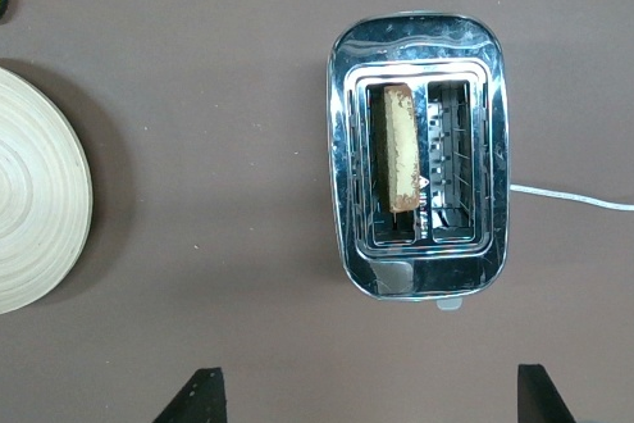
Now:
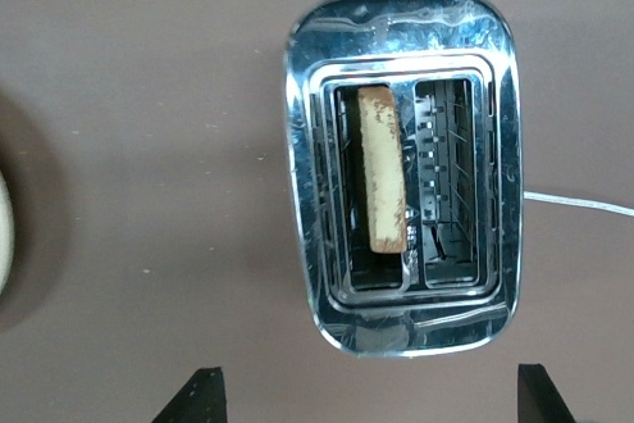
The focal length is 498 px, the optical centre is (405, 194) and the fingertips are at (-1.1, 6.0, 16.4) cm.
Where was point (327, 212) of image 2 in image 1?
[357, 180]
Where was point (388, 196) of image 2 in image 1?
[406, 161]
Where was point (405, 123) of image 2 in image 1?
[419, 112]
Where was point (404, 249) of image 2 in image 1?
[417, 205]
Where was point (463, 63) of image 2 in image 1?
[463, 68]
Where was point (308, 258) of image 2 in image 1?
[341, 216]
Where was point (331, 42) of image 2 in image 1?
[365, 51]
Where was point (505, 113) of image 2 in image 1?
[495, 105]
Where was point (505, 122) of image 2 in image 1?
[495, 112]
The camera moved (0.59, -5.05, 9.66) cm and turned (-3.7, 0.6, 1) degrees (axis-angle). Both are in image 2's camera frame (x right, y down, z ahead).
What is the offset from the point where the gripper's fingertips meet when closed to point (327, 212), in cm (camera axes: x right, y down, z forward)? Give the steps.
Match in image 1: (357, 180)
Lens distortion: small
Without the rotation = (357, 180) rotated by (3.7, -0.6, -1) degrees = (351, 149)
Disparity in y = 149 - 212 = -63 px
Pixels from centre = 149 - 194 = -45 px
Depth = (focal length * move down - pixels from centre * move ahead) / disparity = (498 * (-5.05) - (-45) * 9.66) / (-63) = (-2514.9 - (-434.7)) / (-63) = -2080.2 / (-63) = 33.0 cm
Right of the camera = (x - centre x) * depth / focal length = (327 - 405) * 33.0 / 498 = -5.2 cm
Down from the camera = (y - centre y) * depth / focal length = (212 - 194) * 33.0 / 498 = 1.2 cm
From the fingertips = (right, down, depth) - fingertips = (-5.2, 1.2, 33.0) - (-1.1, 6.0, 16.4) = (-4.1, -4.8, 16.6) cm
Would the fingertips close on that exact spot? no
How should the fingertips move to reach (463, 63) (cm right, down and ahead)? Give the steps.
Match in image 1: (463, 68)
Lens distortion: small
Without the rotation = (463, 68) rotated by (3.7, -0.6, -1) degrees = (456, 32)
Disparity in y = 32 - 63 = -31 px
Pixels from centre = 32 - 194 = -162 px
Depth = (focal length * move down - pixels from centre * move ahead) / disparity = (498 * (-5.05) - (-162) * 9.66) / (-31) = (-2514.9 - (-1564.92)) / (-31) = -949.98 / (-31) = 30.6 cm
Right of the camera = (x - centre x) * depth / focal length = (463 - 405) * 30.6 / 498 = 3.6 cm
Down from the camera = (y - centre y) * depth / focal length = (63 - 194) * 30.6 / 498 = -8.0 cm
From the fingertips = (right, down, depth) - fingertips = (3.6, -8.0, 30.6) - (-1.1, 6.0, 16.4) = (4.7, -14.0, 14.2) cm
Would the fingertips close on that exact spot? no
